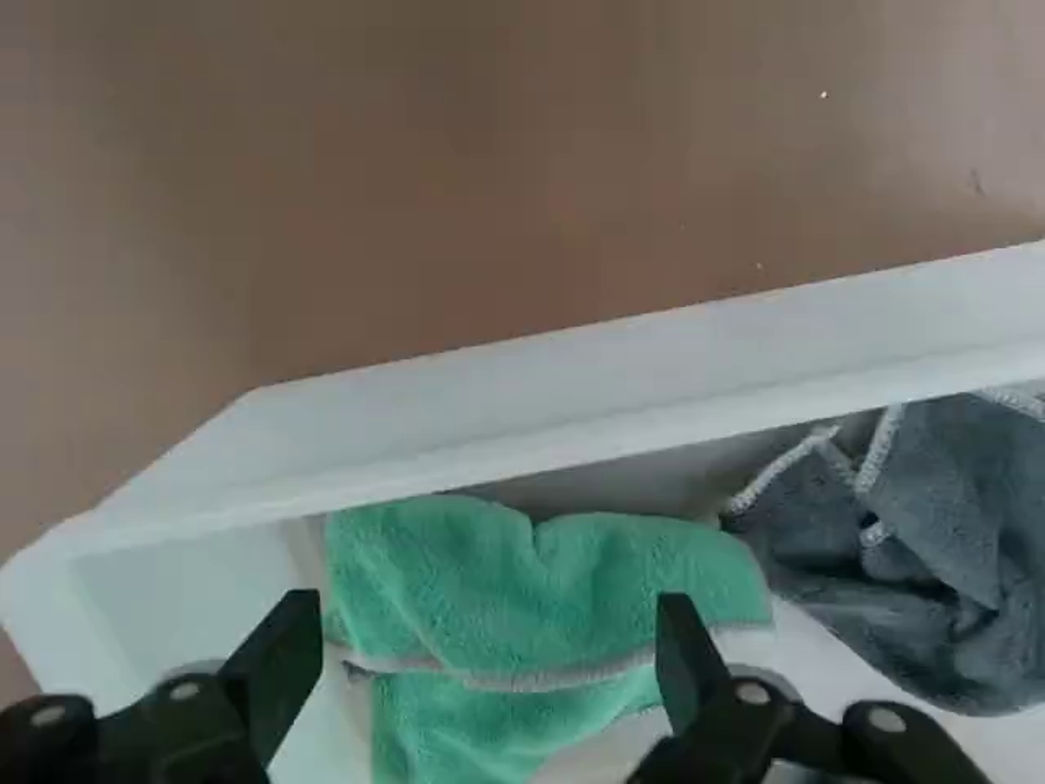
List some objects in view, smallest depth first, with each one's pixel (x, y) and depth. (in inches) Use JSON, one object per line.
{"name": "white plastic bin", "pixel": [673, 410], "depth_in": 4.8}
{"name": "green towel", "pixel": [495, 642], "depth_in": 7.3}
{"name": "gray towel", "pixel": [923, 552], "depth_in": 8.8}

